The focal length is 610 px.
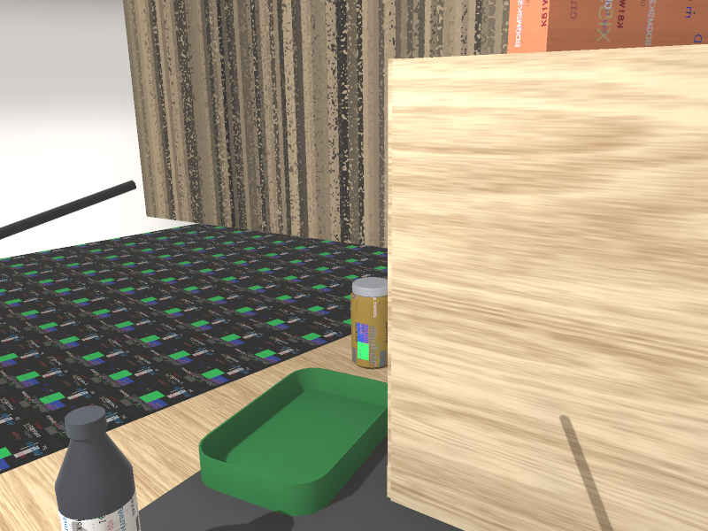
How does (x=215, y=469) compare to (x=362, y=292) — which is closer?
(x=215, y=469)

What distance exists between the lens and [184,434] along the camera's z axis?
0.796 metres

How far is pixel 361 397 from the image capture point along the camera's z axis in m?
0.869

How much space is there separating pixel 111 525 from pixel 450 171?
1.324 ft

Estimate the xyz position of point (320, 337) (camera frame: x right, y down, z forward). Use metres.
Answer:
(-0.160, 0.347, 2.916)

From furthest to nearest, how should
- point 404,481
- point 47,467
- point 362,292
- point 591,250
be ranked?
point 362,292 > point 47,467 > point 404,481 > point 591,250

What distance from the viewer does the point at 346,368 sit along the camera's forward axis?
98.1 cm

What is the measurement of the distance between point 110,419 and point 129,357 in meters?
0.562

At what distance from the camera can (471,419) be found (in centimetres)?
57.8

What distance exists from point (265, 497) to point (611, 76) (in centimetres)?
52.1

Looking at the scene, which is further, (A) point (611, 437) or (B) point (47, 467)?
(B) point (47, 467)

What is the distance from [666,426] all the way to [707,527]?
0.283 feet

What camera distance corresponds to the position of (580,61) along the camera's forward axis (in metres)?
0.451

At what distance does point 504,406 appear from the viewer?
0.555 m

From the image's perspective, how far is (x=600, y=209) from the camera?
0.467 metres

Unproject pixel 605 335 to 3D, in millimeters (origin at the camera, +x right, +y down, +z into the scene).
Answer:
(203, 57, 488)

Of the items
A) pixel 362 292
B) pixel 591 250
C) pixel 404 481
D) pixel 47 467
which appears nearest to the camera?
pixel 591 250

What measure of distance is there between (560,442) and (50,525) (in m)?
0.521

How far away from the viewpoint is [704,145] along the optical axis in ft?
1.375

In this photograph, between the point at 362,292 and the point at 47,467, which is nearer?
the point at 47,467

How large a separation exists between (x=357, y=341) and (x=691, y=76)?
648mm

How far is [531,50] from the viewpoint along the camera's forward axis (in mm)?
516

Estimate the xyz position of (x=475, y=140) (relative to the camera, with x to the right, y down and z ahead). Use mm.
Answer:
(102, -105, 510)
